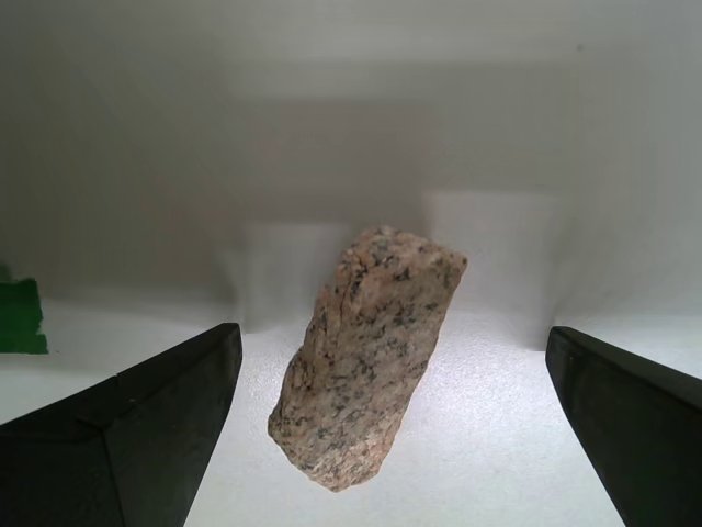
depth to the rock (centimeters) = 8.2
the rock tip-to-tip length (centimeters) = 5.6
